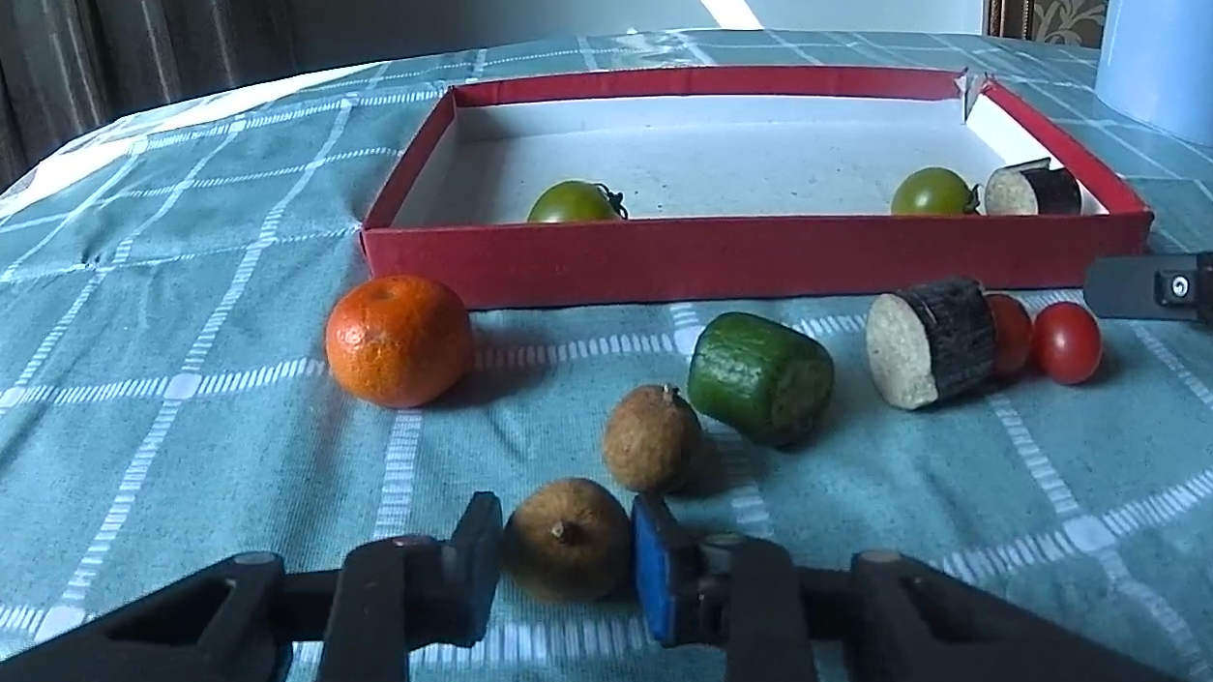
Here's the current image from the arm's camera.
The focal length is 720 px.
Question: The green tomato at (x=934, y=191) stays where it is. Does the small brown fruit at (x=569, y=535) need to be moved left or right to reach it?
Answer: right

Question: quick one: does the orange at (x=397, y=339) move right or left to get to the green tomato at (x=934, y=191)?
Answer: right

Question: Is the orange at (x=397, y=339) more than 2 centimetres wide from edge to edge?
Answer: yep

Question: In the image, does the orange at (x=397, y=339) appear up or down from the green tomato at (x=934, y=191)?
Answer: down

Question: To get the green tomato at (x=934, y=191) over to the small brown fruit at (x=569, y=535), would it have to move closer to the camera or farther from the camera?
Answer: closer

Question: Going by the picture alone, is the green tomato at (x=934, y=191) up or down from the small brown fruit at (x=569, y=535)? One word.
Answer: up

